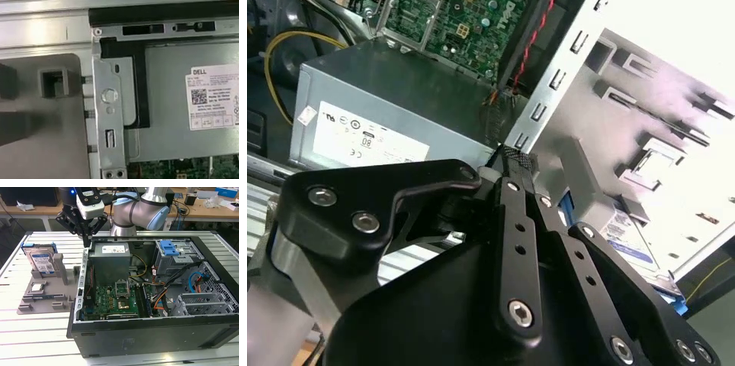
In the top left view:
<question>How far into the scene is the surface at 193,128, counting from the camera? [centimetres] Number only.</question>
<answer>21.9</answer>
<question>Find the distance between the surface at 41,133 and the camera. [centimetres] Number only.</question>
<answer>36.6</answer>
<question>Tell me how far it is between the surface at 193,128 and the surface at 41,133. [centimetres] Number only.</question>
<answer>20.2</answer>
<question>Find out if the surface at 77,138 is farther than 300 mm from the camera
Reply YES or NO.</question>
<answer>YES</answer>
